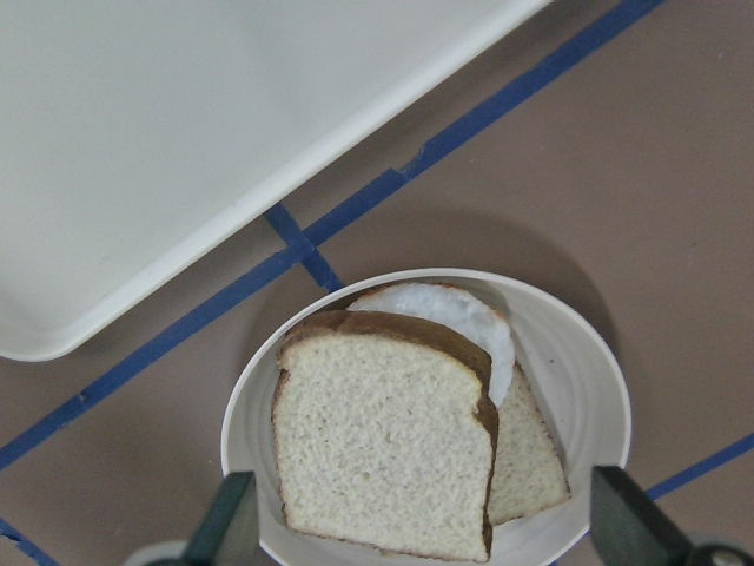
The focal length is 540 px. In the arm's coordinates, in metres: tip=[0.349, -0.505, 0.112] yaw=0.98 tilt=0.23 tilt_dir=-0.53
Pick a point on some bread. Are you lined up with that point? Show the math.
Bread: pixel (385, 415)
Where the gripper would land: (406, 377)
Gap right in the image: about -0.009 m
Gap up in the image: about -0.021 m
Image right, in the arm's axes = (cos(yaw), sin(yaw)) = (cos(0.98), sin(0.98)) = (0.557, 0.830)
Image up, in the arm's axes = (-sin(yaw), cos(yaw)) = (-0.830, 0.557)
Move = gap right * image right + gap up * image up = -0.009 * (0.557, 0.830) + (-0.021) * (-0.830, 0.557) = (0.012, -0.019) m
New position = tip + move = (0.349, -0.505) + (0.012, -0.019) = (0.361, -0.524) m
Distance to move = sqrt(0.012^2 + (-0.019)^2) = 0.022 m
Lined up (within 0.02 m)? 0.022 >= 0.02, so no
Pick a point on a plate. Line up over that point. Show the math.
Plate: pixel (571, 368)
Where the gripper would land: (406, 377)
Gap right in the image: about 0.085 m
Gap up in the image: about -0.021 m
Image right, in the arm's axes = (cos(yaw), sin(yaw)) = (cos(0.98), sin(0.98)) = (0.557, 0.830)
Image up, in the arm's axes = (-sin(yaw), cos(yaw)) = (-0.830, 0.557)
Move = gap right * image right + gap up * image up = 0.085 * (0.557, 0.830) + (-0.021) * (-0.830, 0.557) = (0.065, 0.059) m
New position = tip + move = (0.349, -0.505) + (0.065, 0.059) = (0.414, -0.446) m
Distance to move = sqrt(0.065^2 + 0.059^2) = 0.088 m
Lined up before moving (within 0.02 m)? 0.088 >= 0.02, so no
